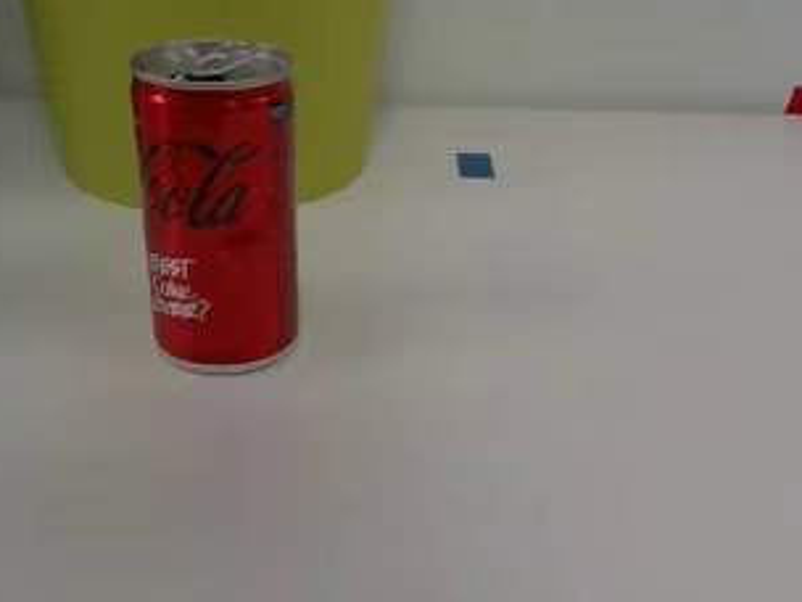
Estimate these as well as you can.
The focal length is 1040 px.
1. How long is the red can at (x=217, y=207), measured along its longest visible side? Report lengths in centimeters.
11.0 centimeters or so.
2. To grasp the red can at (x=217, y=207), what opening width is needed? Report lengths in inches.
1.9 inches, roughly.
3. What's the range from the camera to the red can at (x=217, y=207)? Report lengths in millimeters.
About 328 millimeters.
